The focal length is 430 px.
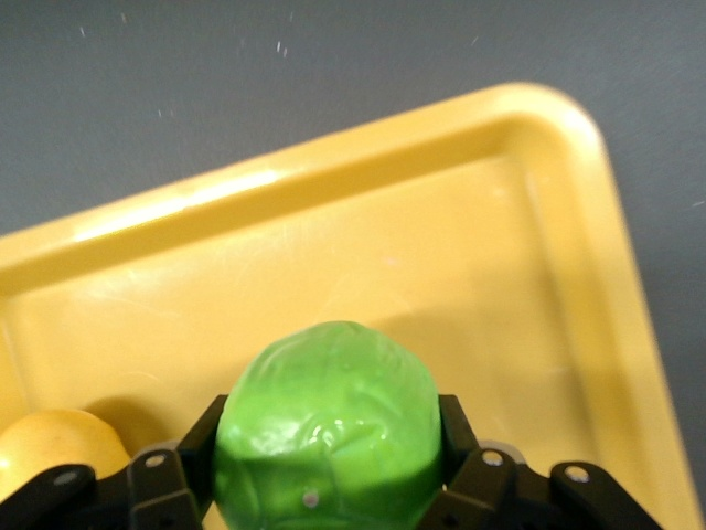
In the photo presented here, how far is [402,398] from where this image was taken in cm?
11.8

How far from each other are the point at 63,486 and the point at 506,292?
7.26 inches

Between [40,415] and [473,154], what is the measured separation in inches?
8.99

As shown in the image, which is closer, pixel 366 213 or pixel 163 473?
pixel 163 473

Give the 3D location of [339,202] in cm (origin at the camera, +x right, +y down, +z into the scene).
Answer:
(-0.8, -3.2, 21.5)

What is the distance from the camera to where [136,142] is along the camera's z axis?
0.221 metres

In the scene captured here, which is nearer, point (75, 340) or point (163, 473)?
point (163, 473)

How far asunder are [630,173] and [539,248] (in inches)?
2.19

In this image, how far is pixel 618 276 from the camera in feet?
0.590

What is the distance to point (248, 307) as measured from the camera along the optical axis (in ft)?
0.719

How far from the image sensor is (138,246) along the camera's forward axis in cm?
21.2

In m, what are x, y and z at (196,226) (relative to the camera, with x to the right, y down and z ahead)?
(-0.077, -0.019, 0.207)

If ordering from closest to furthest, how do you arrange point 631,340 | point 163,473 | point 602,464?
point 163,473, point 631,340, point 602,464

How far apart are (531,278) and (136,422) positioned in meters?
0.217

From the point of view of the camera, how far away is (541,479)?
10.8 centimetres

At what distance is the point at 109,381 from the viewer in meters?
0.225

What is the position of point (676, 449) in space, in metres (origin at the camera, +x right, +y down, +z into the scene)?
(0.137, 0.078, 0.181)

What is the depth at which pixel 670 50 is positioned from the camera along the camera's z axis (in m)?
0.201

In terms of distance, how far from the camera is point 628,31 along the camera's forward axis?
20.2 centimetres

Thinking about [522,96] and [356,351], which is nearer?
[356,351]

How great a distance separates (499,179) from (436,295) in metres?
0.065

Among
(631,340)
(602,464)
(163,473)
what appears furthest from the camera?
(602,464)

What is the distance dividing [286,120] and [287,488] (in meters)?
0.170
